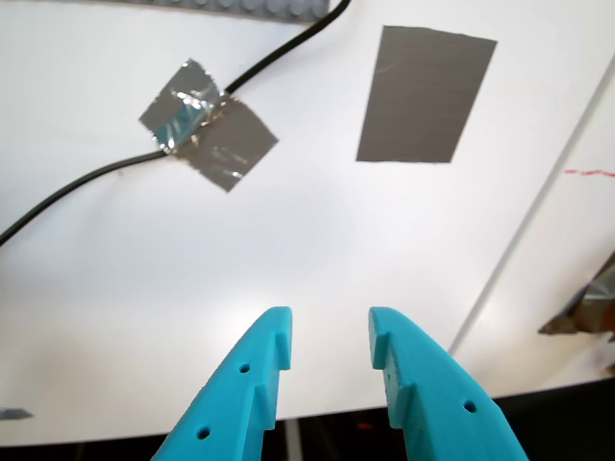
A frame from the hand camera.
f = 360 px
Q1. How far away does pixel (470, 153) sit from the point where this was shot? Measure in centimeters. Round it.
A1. ~17 cm

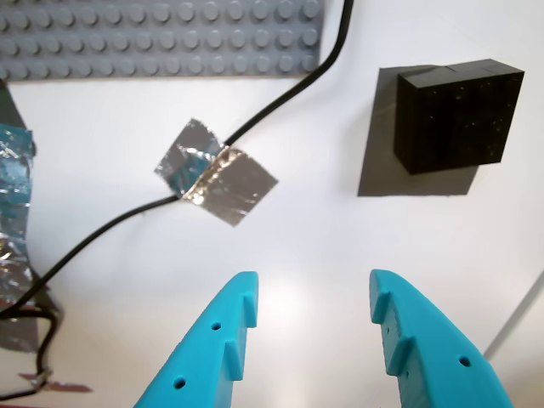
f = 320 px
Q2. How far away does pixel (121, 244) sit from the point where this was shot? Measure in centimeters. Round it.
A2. ~16 cm

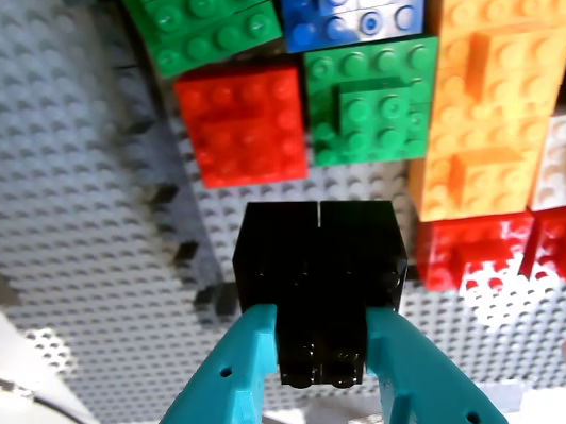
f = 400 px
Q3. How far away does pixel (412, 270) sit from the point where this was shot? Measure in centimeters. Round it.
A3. ~16 cm

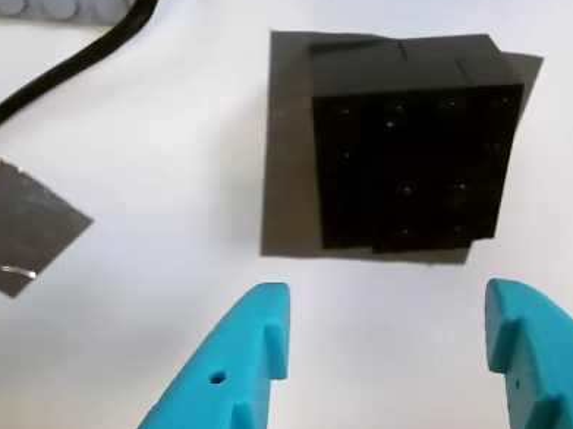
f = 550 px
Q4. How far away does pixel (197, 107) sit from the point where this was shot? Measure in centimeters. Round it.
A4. ~10 cm

